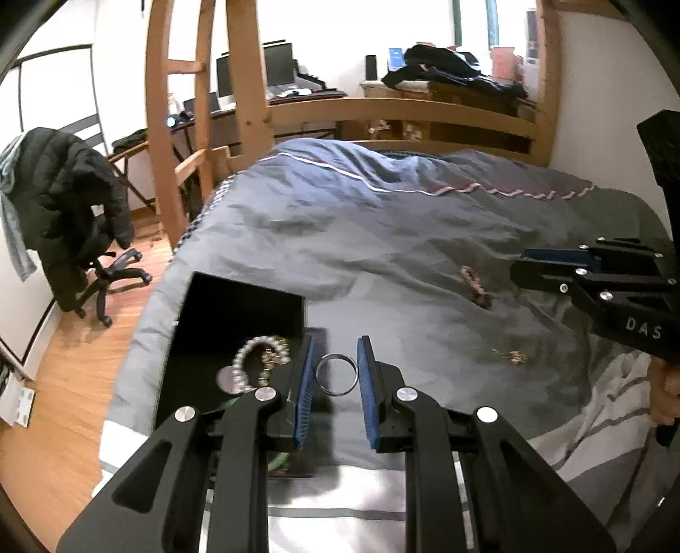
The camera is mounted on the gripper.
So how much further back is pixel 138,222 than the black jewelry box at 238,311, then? 151.6 centimeters.
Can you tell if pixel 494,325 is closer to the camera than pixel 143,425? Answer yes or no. No.
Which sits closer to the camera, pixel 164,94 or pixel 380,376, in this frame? Pixel 380,376.
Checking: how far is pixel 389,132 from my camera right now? 146.9 centimeters.
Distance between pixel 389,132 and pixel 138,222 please 215.4 centimeters.
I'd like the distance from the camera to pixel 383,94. 121.9 centimeters.
